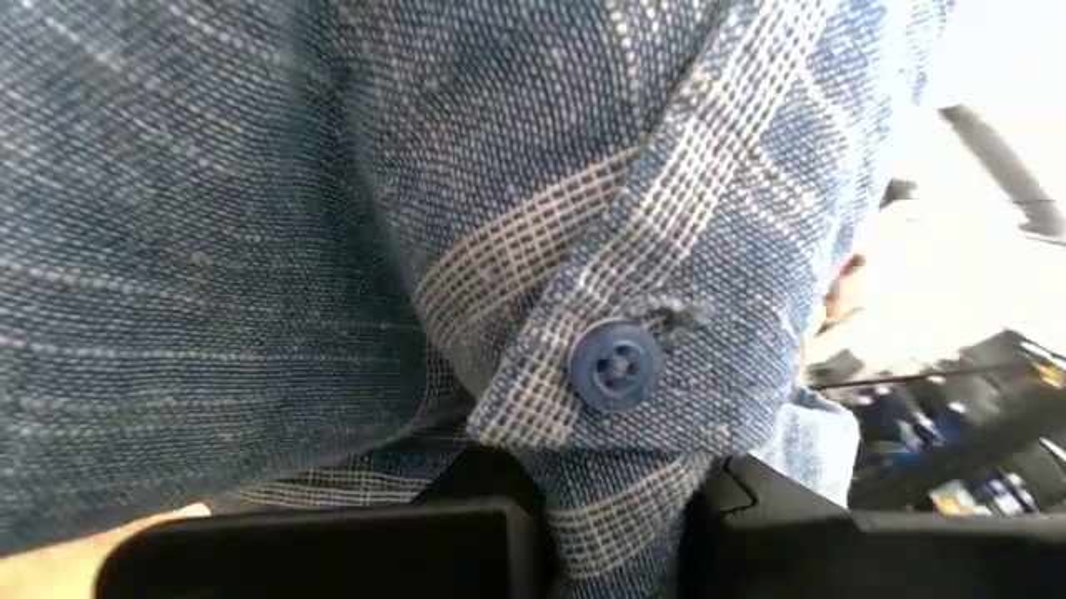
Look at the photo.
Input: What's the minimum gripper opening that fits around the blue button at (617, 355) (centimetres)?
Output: 1.1 cm
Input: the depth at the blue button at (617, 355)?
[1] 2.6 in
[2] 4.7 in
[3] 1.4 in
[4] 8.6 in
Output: [1] 2.6 in
